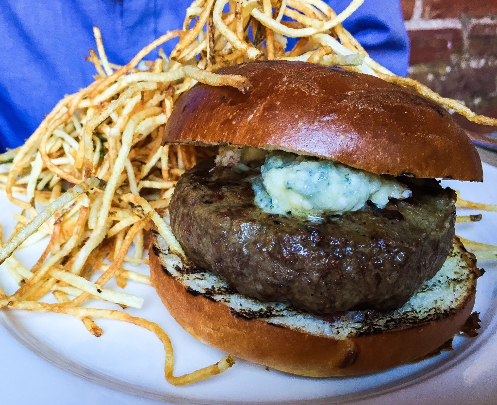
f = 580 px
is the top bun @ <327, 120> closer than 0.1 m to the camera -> No.
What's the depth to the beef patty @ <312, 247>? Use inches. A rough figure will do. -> 8 in.
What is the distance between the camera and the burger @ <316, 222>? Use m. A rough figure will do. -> 0.20 m.
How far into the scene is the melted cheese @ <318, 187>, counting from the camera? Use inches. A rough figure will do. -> 8 in.
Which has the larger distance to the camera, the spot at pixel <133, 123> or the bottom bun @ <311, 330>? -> The spot at pixel <133, 123>.
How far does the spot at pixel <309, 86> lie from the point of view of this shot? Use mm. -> 201 mm.
